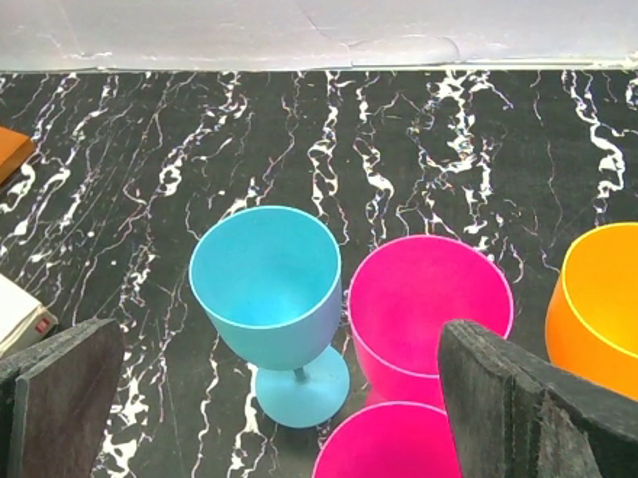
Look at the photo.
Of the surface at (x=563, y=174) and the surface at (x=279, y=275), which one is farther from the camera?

Probably the surface at (x=563, y=174).

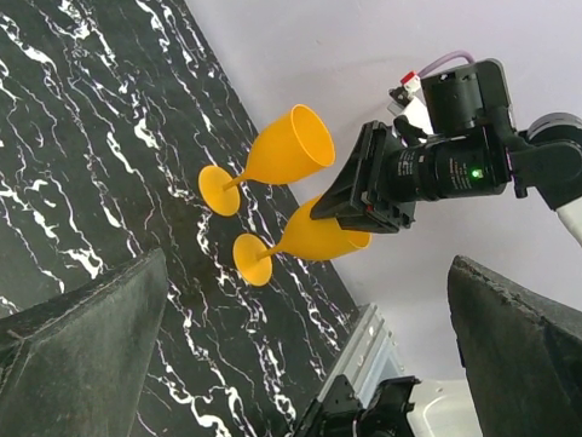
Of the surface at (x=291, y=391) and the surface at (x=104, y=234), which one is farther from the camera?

Probably the surface at (x=291, y=391).

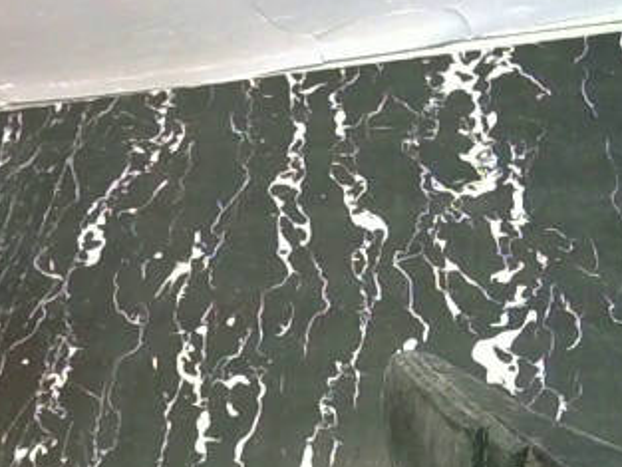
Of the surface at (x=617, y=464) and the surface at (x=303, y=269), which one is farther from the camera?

Probably the surface at (x=303, y=269).

